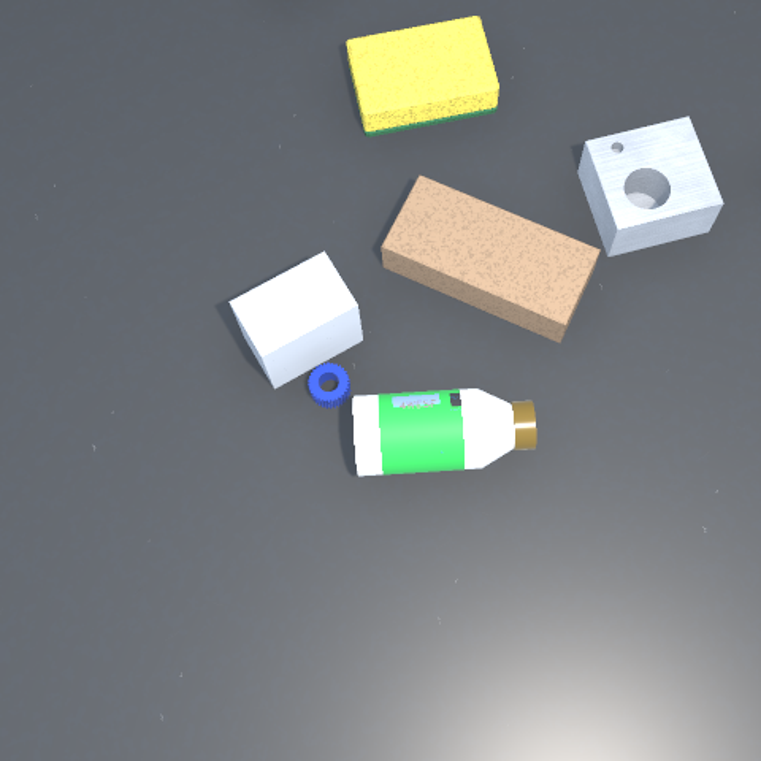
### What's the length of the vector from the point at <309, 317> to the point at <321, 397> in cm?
5.7 centimetres

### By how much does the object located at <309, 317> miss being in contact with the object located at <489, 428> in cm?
3.9 centimetres

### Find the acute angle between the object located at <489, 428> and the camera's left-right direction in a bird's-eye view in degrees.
3°

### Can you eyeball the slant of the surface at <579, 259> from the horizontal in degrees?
0°

